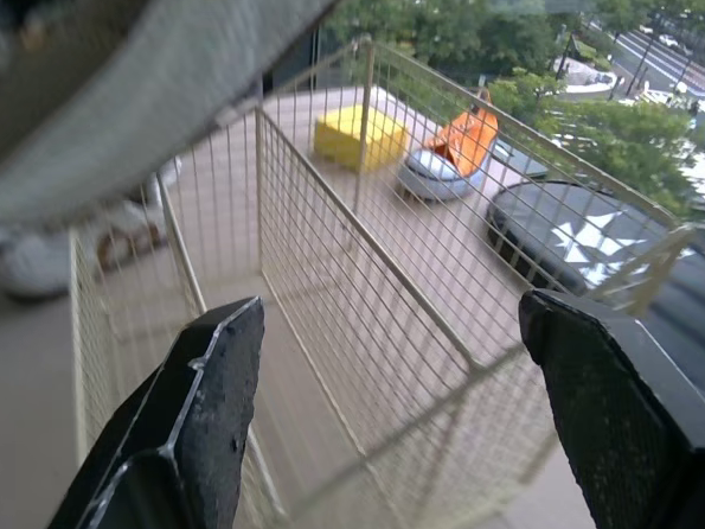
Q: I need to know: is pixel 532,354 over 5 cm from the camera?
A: Yes
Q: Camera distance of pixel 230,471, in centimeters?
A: It's roughly 7.6 cm from the lens.
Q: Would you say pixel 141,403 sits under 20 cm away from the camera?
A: Yes
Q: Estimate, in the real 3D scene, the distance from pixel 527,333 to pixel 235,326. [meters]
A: roughly 0.062 m
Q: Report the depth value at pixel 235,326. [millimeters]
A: Roughly 84 mm.
